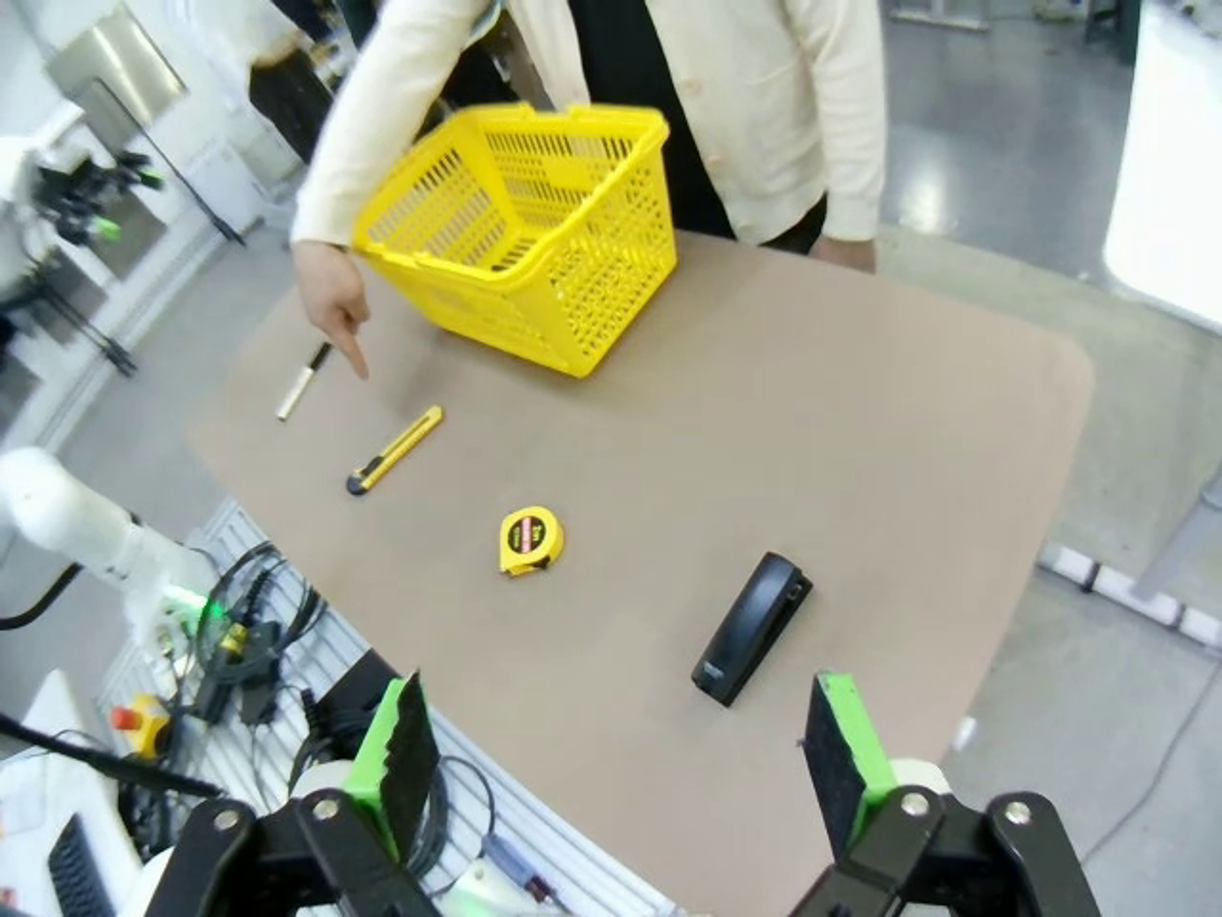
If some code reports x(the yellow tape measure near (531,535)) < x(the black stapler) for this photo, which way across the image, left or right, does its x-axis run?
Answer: right
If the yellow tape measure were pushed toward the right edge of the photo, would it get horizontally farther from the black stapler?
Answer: no
